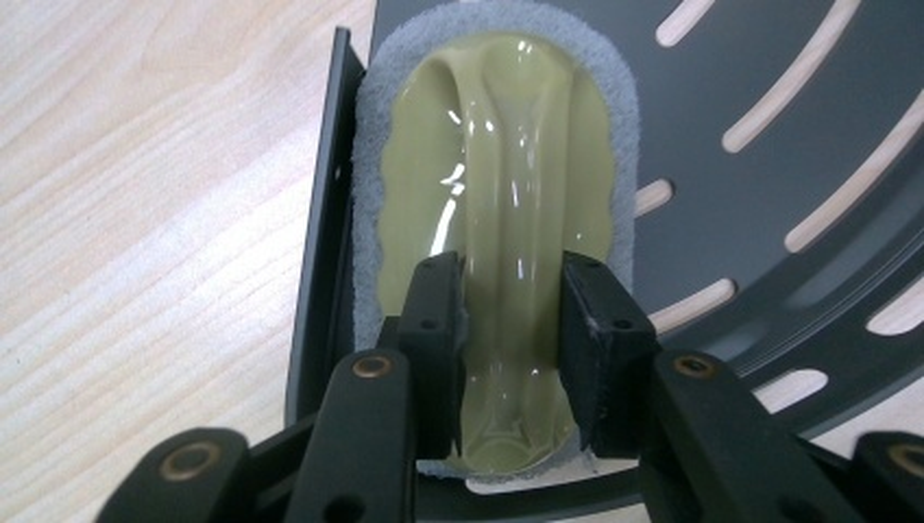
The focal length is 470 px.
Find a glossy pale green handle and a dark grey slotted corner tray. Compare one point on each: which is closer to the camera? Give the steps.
Glossy pale green handle: pixel (497, 168), depth ≈ 9.4 cm
Dark grey slotted corner tray: pixel (789, 323), depth ≈ 16.0 cm
Depths: 9.4 < 16.0
Closer: glossy pale green handle
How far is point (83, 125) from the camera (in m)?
0.15
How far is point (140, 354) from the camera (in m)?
0.16
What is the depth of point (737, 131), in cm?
15.4
